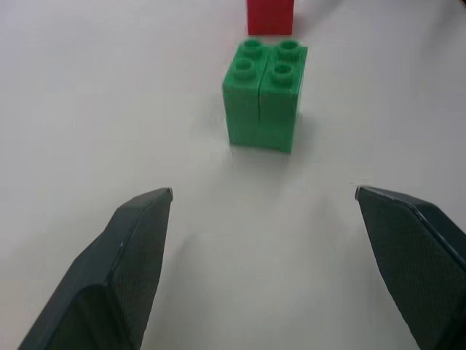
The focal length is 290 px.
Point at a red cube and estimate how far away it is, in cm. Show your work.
Position in the image: (269, 16)
Endpoints: (247, 18), (293, 18)
Span in pixels = 293 - 247 = 46 px
Physical span ≈ 3.0 cm
Depth = focal length · physical span / span in pixels = 290 · 3.0 / 46 = 18.9 cm
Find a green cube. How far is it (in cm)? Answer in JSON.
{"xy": [262, 94], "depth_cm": 11.6}
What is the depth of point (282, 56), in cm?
12.3
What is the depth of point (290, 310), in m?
0.097
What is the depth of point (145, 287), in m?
0.072
